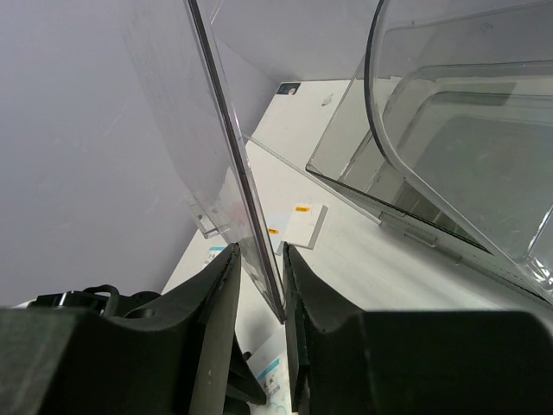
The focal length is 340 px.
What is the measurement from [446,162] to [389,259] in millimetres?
143

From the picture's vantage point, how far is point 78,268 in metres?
0.892

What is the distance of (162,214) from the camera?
0.948 m

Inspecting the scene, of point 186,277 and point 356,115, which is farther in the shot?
point 186,277

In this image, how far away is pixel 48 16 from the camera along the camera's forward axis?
716mm

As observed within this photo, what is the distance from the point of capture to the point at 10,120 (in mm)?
737

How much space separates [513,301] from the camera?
12.55 inches

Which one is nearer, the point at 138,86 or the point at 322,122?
the point at 322,122

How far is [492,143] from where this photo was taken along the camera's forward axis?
1.136ft

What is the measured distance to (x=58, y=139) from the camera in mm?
788

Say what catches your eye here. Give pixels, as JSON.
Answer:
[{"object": "tall clear acrylic drawer box", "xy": [467, 165]}, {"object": "clear acrylic panel", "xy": [226, 165]}]

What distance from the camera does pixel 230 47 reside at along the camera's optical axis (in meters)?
0.901

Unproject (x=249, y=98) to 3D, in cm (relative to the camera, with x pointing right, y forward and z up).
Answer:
(-7.8, 96.3, 32.6)

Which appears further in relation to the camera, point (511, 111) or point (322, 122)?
point (322, 122)

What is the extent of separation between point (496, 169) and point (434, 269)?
0.420ft

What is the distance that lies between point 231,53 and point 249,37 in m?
0.147

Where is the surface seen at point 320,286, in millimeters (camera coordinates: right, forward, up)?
(12, 95, -21)

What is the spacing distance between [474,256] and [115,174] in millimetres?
830
